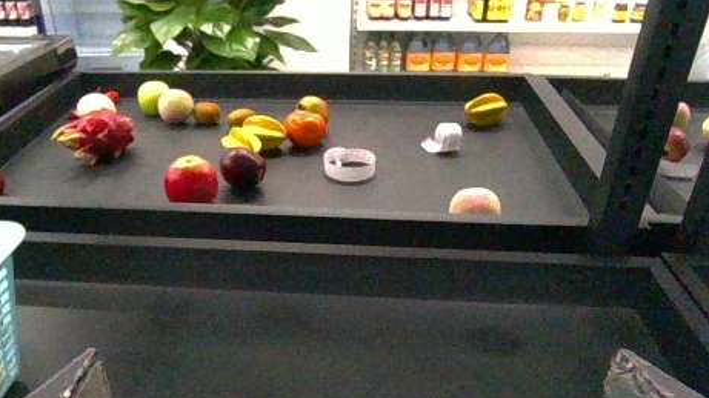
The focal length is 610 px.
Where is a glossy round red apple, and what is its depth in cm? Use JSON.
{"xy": [242, 166], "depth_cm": 108.4}
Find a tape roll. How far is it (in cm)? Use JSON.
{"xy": [345, 165], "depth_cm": 115.3}
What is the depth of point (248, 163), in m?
1.086
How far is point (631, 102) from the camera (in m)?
0.709
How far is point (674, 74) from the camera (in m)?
0.683
